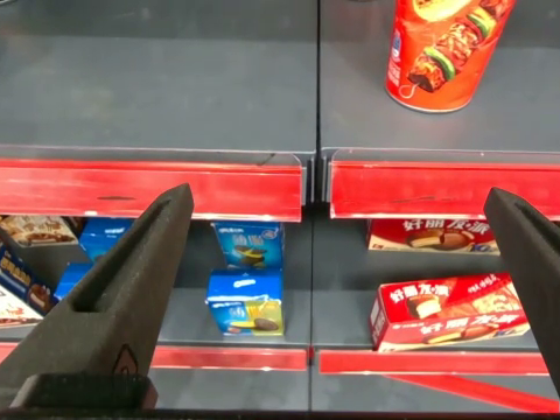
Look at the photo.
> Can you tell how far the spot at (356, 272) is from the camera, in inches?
24.7 in
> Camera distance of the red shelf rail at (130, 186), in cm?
26.5 cm
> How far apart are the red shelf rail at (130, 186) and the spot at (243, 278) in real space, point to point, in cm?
26.5 cm
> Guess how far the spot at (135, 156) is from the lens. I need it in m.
0.264 m
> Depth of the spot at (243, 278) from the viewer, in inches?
19.8 in
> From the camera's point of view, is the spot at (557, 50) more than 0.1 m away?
yes
